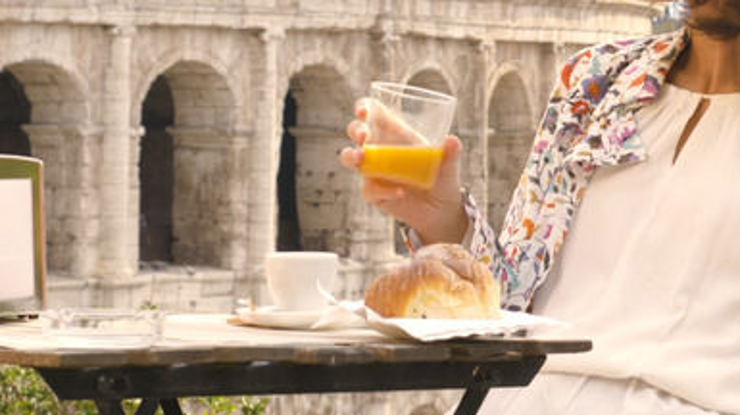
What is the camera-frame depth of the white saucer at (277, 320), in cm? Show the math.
Edges: (234, 315), (319, 322)
Actual span across the line of sight ≈ 16.2 cm
Span in the image = √((319 - 234)² + (322 - 315)²) = 85 px
Focal length ≈ 2360 px
Distance from the camera = focal length × actual span / span in the image = 2360 × 16.2 / 85 = 449.8 cm
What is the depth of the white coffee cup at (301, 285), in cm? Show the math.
Edges: (263, 265), (340, 265)
Actual span across the line of sight ≈ 15.0 cm
Span in the image = 340 - 263 = 77 px
Distance from the camera = focal length × actual span / span in the image = 2360 × 15.0 / 77 = 459.7 cm
